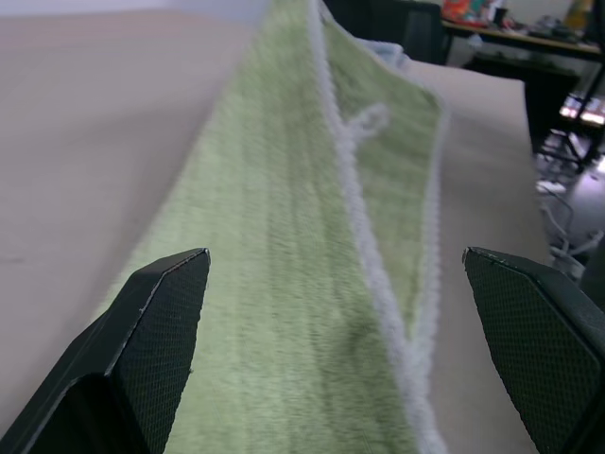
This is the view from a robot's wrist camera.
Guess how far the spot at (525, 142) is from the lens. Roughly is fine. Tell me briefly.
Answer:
It's roughly 38 cm from the lens.
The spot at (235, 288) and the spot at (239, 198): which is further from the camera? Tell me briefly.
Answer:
Probably the spot at (239, 198).
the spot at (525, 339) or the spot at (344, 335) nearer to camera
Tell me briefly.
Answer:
The spot at (525, 339) is the nearer one.
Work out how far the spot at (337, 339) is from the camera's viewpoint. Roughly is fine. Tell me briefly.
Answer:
14 cm, roughly.
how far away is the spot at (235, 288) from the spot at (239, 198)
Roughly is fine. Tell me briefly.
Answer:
About 6 cm, straight-line.
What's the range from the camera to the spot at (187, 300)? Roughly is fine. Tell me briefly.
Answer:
The spot at (187, 300) sits about 9 cm away.
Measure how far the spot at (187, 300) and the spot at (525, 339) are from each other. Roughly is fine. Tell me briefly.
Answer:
Estimated: 7 cm.
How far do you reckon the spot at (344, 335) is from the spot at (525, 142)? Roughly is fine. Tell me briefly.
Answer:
The distance is about 35 cm.
